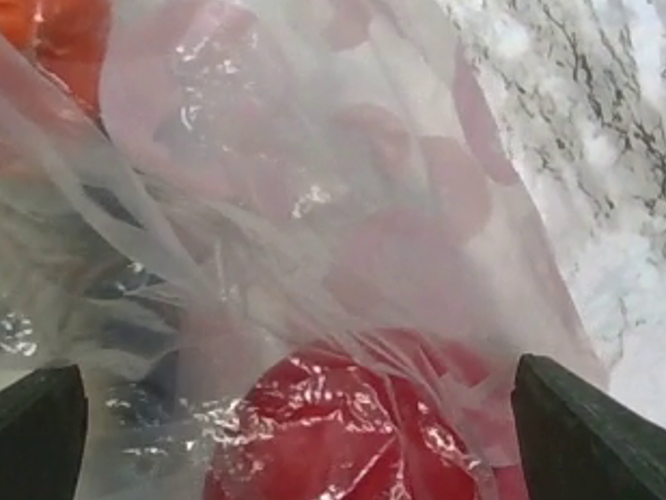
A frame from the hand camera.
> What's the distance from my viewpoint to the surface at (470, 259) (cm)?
23.1 centimetres or so.
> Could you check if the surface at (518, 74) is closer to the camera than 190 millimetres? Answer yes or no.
No.
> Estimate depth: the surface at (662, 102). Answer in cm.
About 23.7 centimetres from the camera.
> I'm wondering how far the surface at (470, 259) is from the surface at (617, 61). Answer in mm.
About 72 millimetres.
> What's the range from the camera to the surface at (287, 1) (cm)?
The surface at (287, 1) sits about 25.7 centimetres away.
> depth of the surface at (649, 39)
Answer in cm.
About 24.1 centimetres from the camera.
